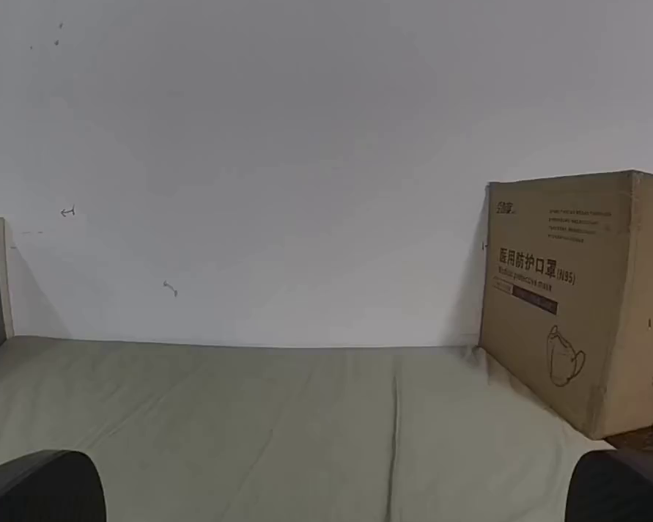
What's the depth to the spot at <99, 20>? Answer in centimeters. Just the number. 102.4
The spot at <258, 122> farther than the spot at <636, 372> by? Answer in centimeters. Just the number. 48.6
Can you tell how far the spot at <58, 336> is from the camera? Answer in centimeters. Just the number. 113.9
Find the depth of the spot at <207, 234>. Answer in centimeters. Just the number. 113.6
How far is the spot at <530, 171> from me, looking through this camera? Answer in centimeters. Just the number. 116.3
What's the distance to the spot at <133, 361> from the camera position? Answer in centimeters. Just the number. 99.2
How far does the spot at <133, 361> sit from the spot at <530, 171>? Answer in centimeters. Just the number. 126.2
